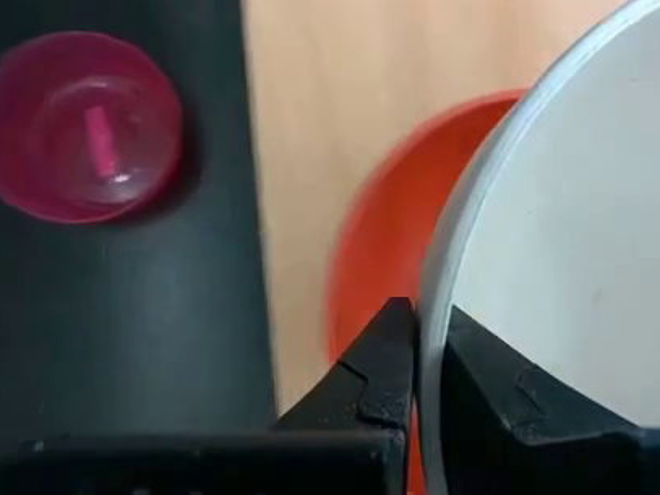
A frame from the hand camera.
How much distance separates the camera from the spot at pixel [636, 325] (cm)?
Looks like 12.5 centimetres.
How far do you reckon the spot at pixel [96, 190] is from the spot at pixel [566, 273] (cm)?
Around 33.4 centimetres.
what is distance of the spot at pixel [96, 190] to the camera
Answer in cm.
That's 37.2 centimetres.
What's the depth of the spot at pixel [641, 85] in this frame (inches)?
Somewhere near 4.1 inches.
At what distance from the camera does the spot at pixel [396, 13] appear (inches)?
Close to 9.7 inches.
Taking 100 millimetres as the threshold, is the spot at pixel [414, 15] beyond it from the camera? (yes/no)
yes
